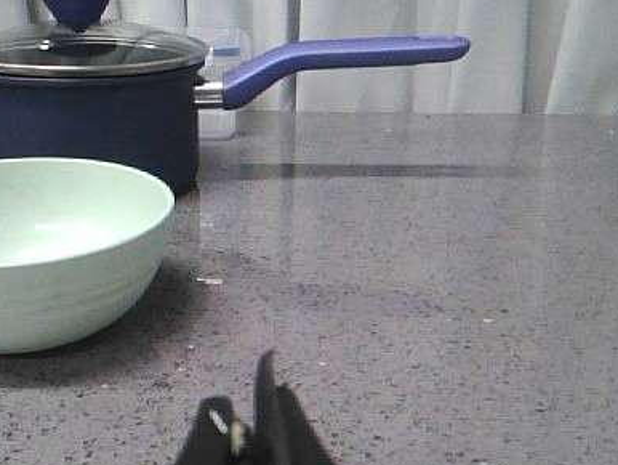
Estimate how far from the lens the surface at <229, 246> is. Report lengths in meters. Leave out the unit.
0.433
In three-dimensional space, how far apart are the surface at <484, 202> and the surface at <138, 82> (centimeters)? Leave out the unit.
22.8
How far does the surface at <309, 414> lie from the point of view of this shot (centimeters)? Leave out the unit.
28.4
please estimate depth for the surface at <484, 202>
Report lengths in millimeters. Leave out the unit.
509
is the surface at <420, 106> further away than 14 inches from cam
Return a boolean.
true
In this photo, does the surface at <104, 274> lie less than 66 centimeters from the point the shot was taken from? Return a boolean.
true
